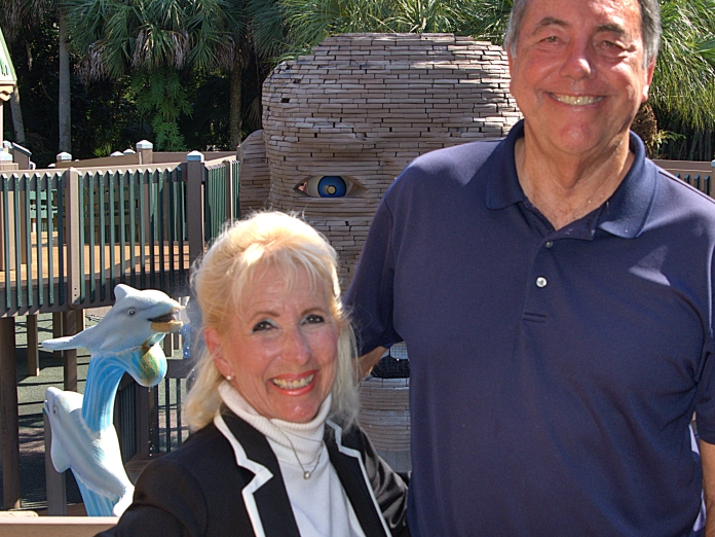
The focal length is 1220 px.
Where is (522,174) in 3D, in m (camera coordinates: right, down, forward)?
(0.32, -0.18, 2.33)

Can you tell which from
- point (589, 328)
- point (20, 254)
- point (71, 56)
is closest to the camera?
point (589, 328)

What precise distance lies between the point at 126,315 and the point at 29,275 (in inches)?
226

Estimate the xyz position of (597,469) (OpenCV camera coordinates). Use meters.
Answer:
(0.43, 0.36, 2.14)

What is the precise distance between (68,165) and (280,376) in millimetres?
13872

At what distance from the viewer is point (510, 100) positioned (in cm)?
734

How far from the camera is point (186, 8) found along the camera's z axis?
93.5 feet

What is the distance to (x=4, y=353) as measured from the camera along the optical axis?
39.2 feet

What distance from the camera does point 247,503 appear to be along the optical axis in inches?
79.5

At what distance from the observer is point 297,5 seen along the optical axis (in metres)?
16.7

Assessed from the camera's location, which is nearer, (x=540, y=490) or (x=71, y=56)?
(x=540, y=490)

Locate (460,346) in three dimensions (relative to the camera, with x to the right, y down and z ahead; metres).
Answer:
(0.19, 0.14, 2.18)

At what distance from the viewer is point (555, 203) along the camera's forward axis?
2.27 meters

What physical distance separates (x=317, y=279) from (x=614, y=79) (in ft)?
2.17

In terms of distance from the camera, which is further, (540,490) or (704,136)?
(704,136)

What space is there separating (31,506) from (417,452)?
34.4 ft

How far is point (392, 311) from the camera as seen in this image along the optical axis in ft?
8.10

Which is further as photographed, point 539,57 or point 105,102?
point 105,102

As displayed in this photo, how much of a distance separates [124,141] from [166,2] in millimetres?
6381

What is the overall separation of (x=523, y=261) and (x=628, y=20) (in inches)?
19.7

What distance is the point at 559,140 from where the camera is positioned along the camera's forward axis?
223cm

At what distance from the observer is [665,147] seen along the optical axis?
2666cm

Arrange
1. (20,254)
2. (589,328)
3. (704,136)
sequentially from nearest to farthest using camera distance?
1. (589,328)
2. (20,254)
3. (704,136)
